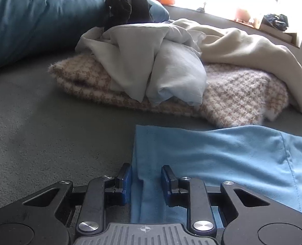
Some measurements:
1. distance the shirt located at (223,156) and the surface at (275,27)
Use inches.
68.4 inches
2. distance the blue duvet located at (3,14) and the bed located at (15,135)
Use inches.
8.9 inches
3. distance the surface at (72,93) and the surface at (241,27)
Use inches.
59.4 inches
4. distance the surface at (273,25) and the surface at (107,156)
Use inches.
70.5 inches
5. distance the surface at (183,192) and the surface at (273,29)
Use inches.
68.2 inches
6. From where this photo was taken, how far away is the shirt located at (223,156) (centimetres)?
17.0 centimetres
